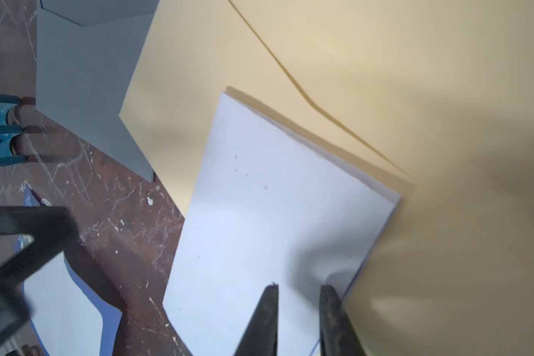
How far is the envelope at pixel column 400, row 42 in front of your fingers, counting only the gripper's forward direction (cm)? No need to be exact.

Counting only the direction the gripper points, the envelope at pixel column 400, row 42 is ahead of the jaw tips by 2 cm.

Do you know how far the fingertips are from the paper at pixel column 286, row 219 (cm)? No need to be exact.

The Euclidean distance from the gripper fingertips to the paper at pixel column 286, row 219 is 3 cm.

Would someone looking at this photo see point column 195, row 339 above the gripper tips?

No.

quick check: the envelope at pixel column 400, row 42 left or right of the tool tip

The lateral correction needed for the envelope at pixel column 400, row 42 is to the right.

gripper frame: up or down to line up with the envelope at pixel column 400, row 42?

To aim directly at the envelope at pixel column 400, row 42, the end effector must shift, in its own frame, up.

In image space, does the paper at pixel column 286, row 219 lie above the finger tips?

Yes.

